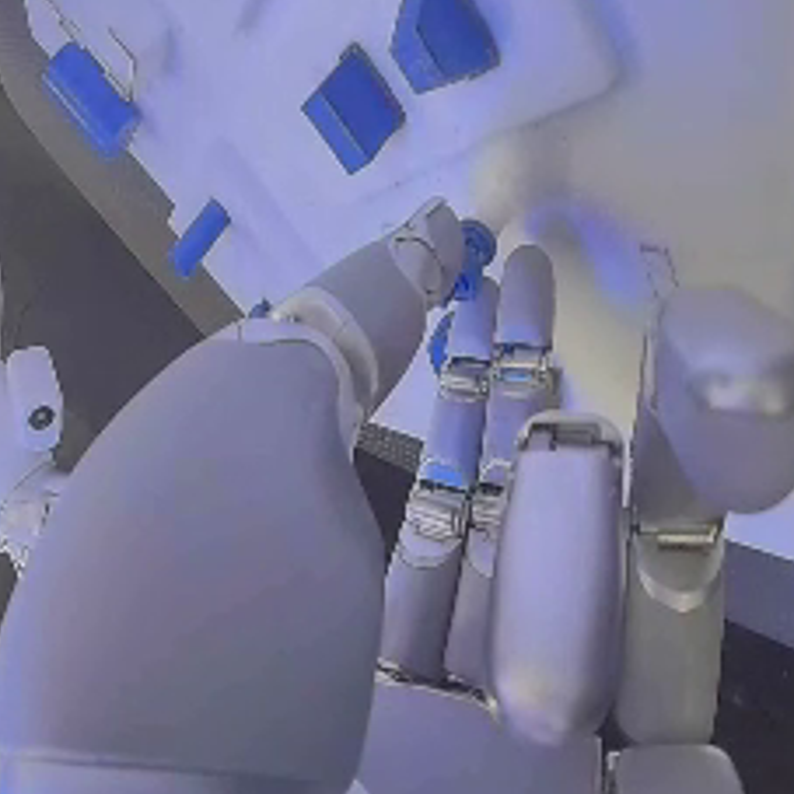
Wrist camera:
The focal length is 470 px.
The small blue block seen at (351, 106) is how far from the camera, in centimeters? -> roughly 11.6 cm
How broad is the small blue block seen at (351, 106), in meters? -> roughly 0.020 m
